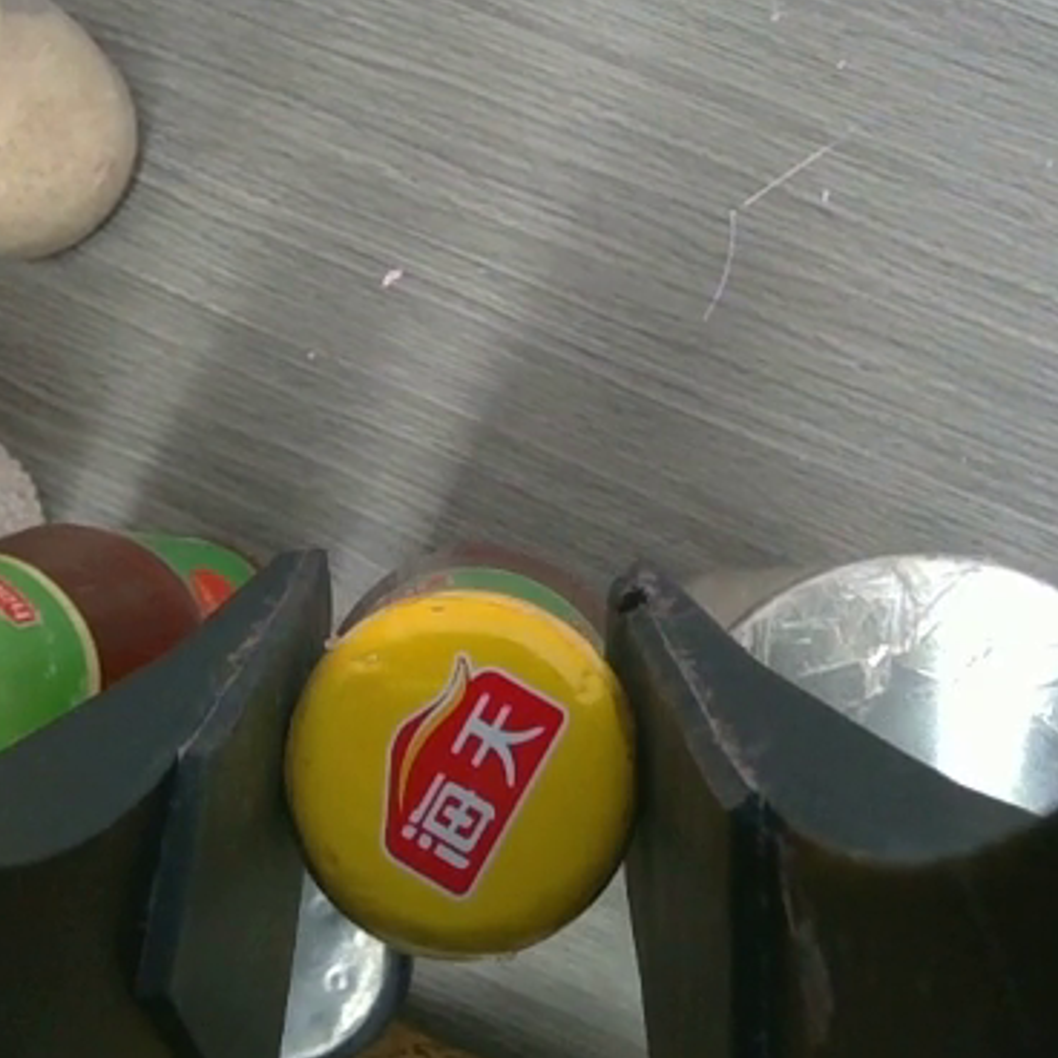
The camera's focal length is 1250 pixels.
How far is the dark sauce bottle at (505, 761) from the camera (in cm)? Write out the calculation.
Real size ≈ 3.2 cm
Edge pixels: (286, 761), (633, 761)
Size in pixels = 633 - 286 = 347 px
Depth = focal length · real size / size in pixels = 1250 · 3.2 / 347 = 11.5 cm
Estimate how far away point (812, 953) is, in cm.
5.9
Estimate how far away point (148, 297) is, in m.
0.320
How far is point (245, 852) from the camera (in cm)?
10.0
